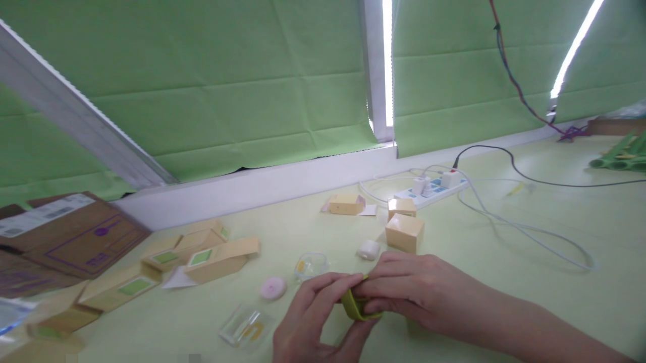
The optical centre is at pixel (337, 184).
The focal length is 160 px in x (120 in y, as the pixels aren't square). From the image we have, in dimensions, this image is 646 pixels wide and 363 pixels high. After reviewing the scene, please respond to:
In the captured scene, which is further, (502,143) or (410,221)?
(502,143)

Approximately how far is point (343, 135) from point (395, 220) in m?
0.447

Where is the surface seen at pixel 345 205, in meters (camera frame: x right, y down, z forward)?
(0.021, 0.072, 0.417)

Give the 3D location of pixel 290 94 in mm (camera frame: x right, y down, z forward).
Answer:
(-139, -358, 495)

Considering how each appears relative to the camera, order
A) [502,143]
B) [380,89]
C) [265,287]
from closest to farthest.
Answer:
[265,287] < [380,89] < [502,143]

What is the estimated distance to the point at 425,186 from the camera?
40.6cm

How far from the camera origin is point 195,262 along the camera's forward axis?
292 millimetres

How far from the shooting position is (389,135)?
617 mm

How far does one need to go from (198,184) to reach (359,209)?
0.487m

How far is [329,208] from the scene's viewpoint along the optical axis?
44.6cm

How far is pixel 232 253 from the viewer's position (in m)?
0.306

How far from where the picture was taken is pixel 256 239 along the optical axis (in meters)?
0.345

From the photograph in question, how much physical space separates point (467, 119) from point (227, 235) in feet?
3.029

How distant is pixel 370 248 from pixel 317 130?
0.511 meters

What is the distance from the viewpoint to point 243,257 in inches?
12.51

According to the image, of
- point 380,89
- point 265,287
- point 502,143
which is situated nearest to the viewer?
point 265,287

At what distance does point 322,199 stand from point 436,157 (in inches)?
19.55

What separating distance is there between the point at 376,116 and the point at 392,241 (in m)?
0.530

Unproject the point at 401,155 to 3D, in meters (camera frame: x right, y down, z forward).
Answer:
(0.231, -0.134, 0.584)

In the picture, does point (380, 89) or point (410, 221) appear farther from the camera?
point (380, 89)

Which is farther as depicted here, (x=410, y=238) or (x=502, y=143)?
(x=502, y=143)

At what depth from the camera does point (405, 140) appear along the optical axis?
0.558 metres

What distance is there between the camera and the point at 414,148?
0.582m
